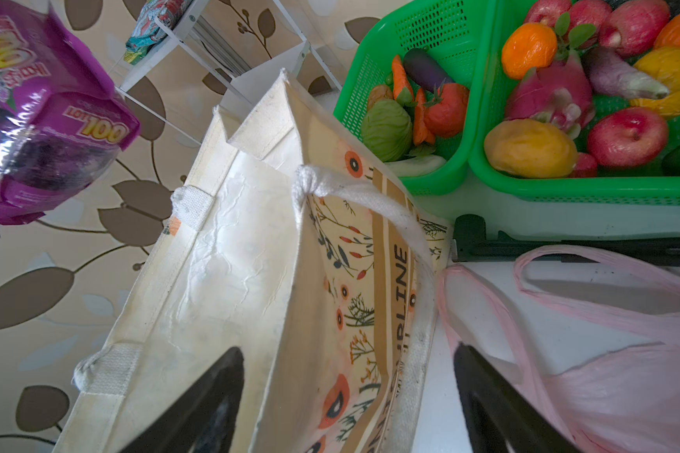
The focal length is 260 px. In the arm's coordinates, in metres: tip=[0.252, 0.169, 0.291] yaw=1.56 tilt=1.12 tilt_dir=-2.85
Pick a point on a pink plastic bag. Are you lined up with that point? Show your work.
Pink plastic bag: at (615, 370)
Where the gripper would land if lowered vertically: (479, 379)
Offset right in the picture ≈ 0.120 m
Offset up in the picture ≈ 0.003 m
Picture right, in the arm's axes = (cos(yaw), sin(yaw)) = (cos(1.56), sin(1.56)) = (0.011, 1.000)
Picture up, in the arm's axes = (-sin(yaw), cos(yaw)) = (-1.000, 0.011)
Move = offset right * picture right + offset up * picture up = 0.120 * (0.011, 1.000) + 0.003 * (-1.000, 0.011) = (-0.002, 0.120) m
Target = tip + move = (0.252, 0.169) + (-0.002, 0.120) = (0.250, 0.289) m
Distance to move = sqrt((-0.002)^2 + 0.120^2) = 0.120 m
Lined up (within 0.02 m)? 0.120 >= 0.02, so no
